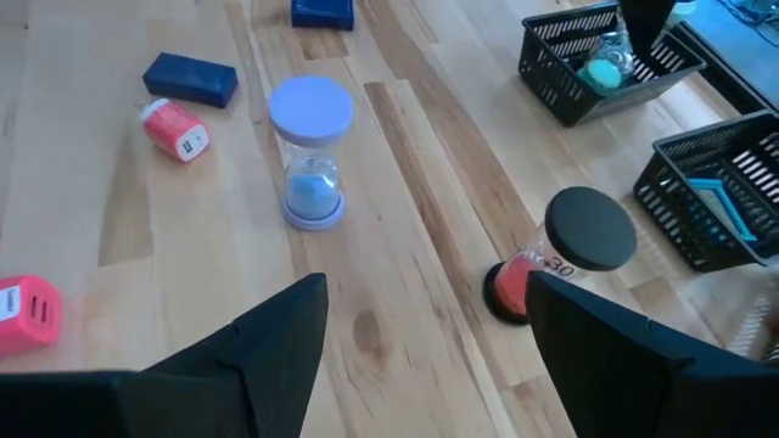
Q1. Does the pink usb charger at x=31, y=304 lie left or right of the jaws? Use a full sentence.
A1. Relative to the end effector, the pink usb charger at x=31, y=304 falls on the left.

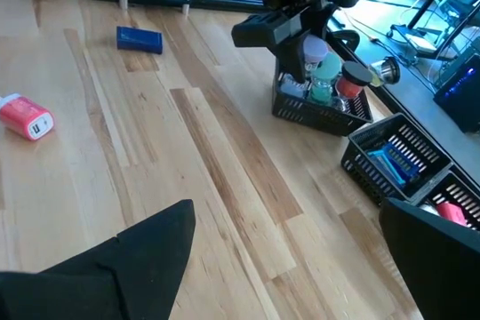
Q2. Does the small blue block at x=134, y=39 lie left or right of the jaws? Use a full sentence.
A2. Relative to the end effector, the small blue block at x=134, y=39 falls on the left.

